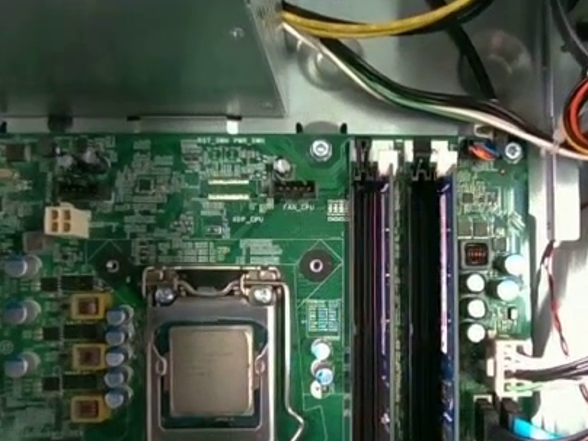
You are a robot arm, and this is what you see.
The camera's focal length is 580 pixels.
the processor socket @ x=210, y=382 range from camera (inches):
8.1
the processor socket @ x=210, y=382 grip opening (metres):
0.030
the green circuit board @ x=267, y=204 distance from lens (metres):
0.215
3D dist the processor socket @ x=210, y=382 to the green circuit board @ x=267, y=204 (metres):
0.068
